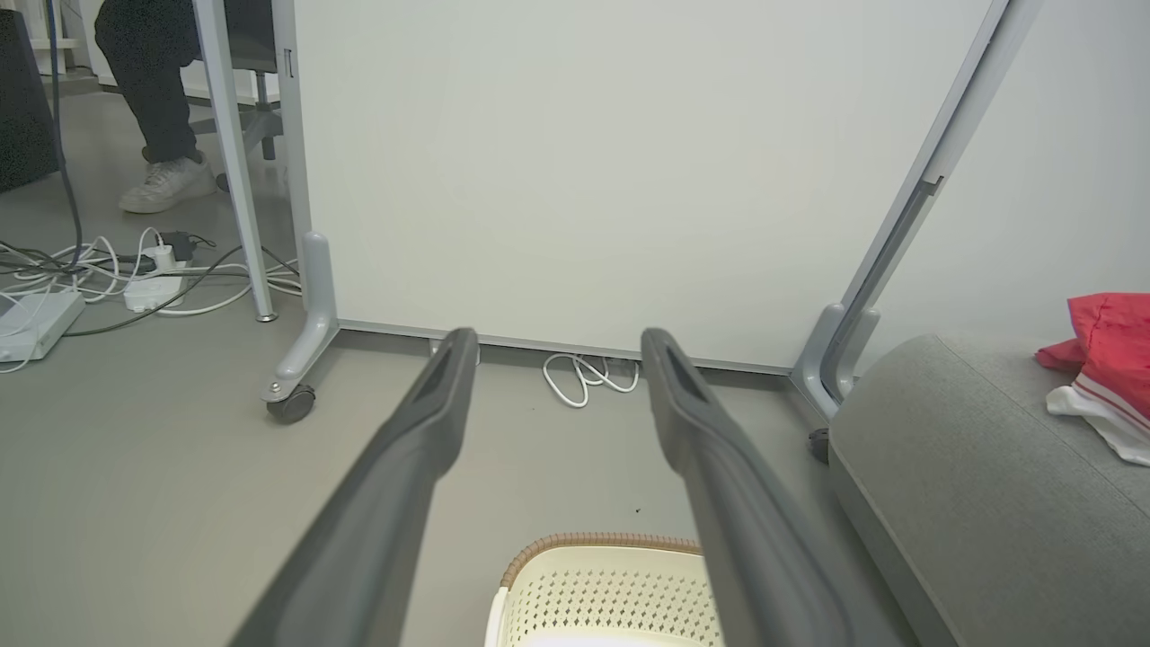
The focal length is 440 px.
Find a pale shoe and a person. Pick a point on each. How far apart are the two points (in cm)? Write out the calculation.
Pale shoe: at (165, 184), depth ≈ 129.1 cm
Person: at (144, 90), depth ≈ 113.0 cm
Difference across the image ≈ 22.9 cm
Depth difference = 129.1 - 113.0 = 16.1 cm
Total distance = sqrt(difference across the image^2 + depth difference^2) = sqrt(22.9^2 + 16.1^2) = 28.0 cm
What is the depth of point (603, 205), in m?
0.721
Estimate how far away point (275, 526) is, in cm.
54.3
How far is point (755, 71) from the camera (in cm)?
62.9
